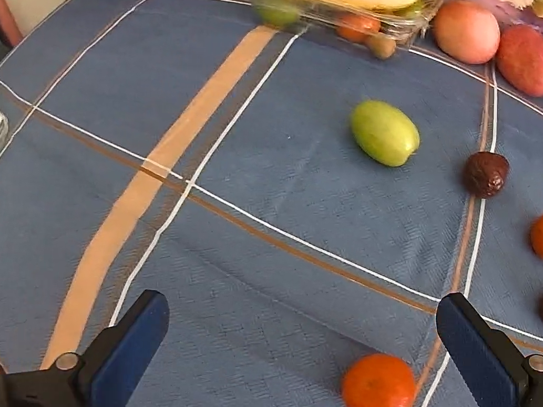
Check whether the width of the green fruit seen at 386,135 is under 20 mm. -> no
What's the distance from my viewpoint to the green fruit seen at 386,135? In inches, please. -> Roughly 8.0 in from the viewpoint.
